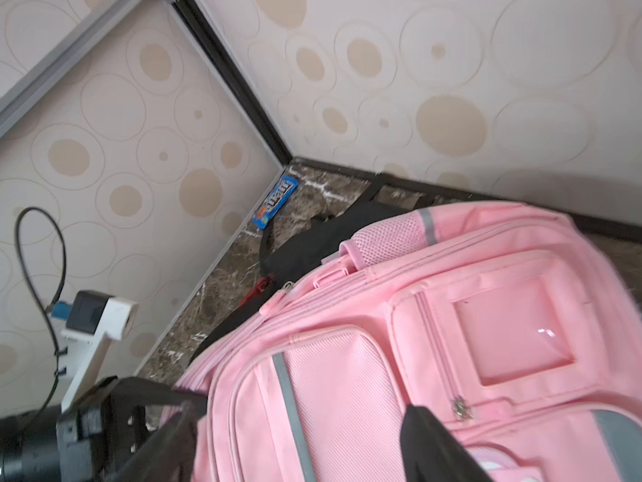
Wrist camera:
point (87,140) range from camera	51.8 centimeters
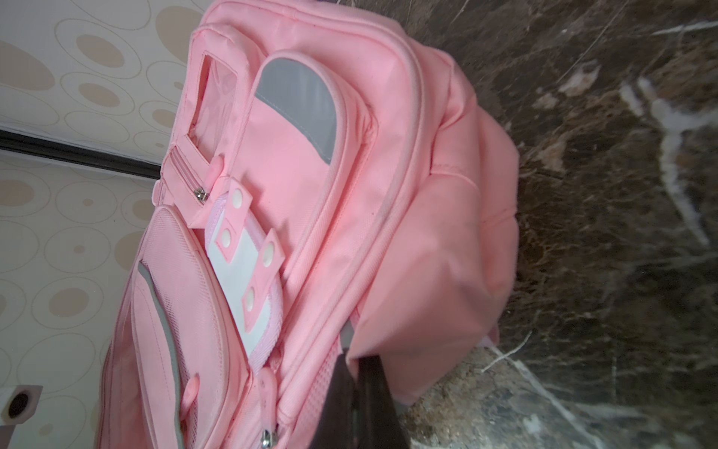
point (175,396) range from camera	19.4 centimeters
